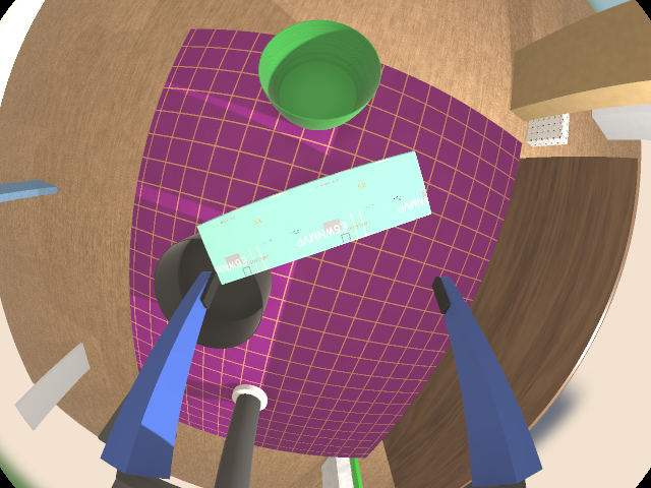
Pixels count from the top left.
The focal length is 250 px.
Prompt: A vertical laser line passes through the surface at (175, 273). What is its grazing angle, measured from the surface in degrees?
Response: ~2 degrees

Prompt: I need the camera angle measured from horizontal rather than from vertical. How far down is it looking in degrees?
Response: ~76 degrees

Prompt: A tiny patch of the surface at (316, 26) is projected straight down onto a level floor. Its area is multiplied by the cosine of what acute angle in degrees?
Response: ~88 degrees

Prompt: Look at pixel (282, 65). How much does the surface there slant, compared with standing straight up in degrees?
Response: ~9 degrees

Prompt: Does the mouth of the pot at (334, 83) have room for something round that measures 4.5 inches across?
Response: Yes

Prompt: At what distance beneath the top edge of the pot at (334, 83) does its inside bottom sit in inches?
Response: ~4.5 inches

